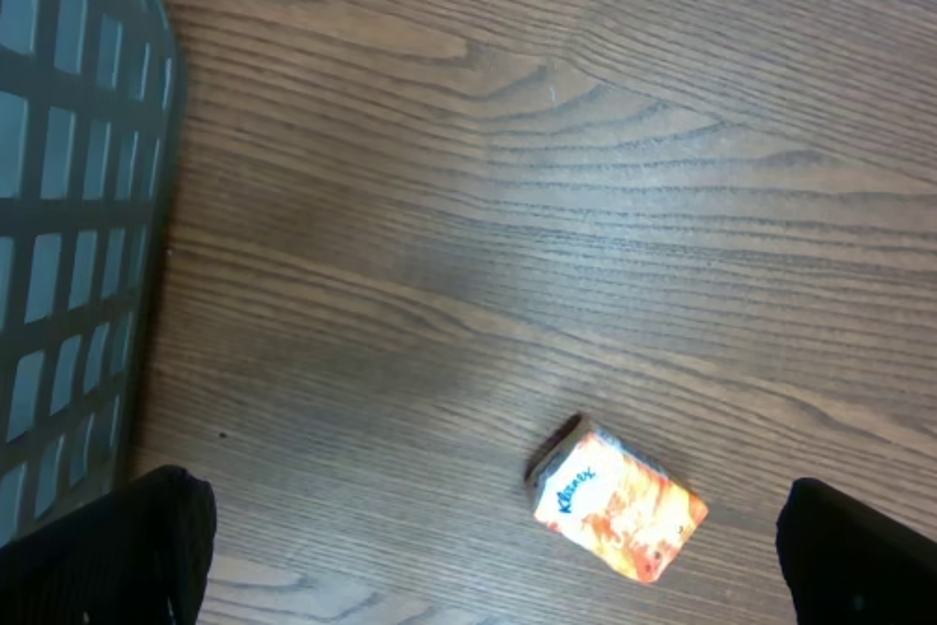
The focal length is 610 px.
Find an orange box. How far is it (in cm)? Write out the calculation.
Pixel: (609, 500)
Edges: (542, 454), (678, 549)
Span in the image = √((678 − 542)² + (549 − 454)²) = 166 px
Real span ≈ 8.1 cm
Distance = focal length × real span / span in the image = 610 × 8.1 / 166 = 29.8 cm
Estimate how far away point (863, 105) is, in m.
0.30
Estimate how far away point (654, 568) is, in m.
0.30
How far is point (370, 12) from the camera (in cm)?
28.8
